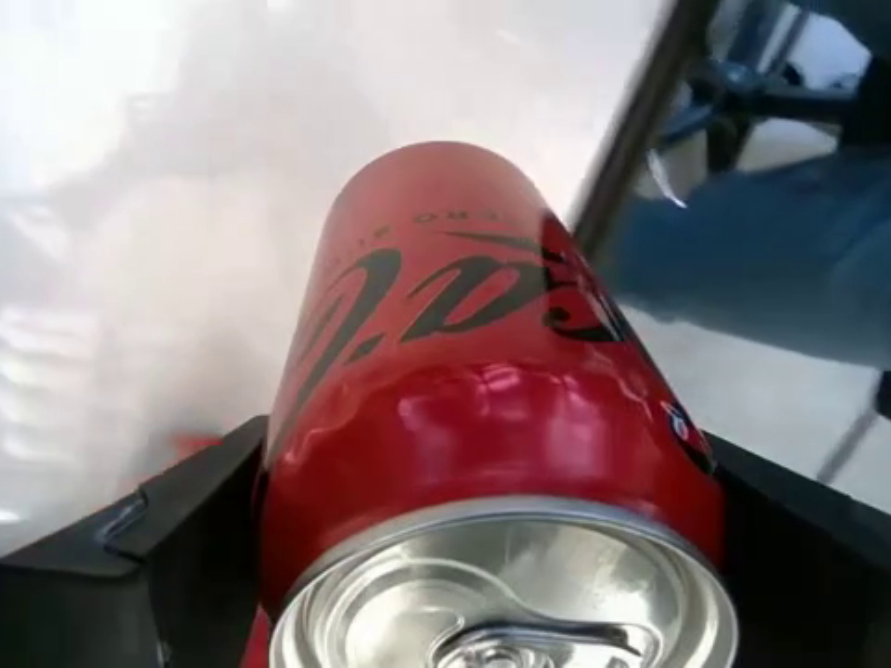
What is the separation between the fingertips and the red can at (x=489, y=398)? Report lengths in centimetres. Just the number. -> 4.5
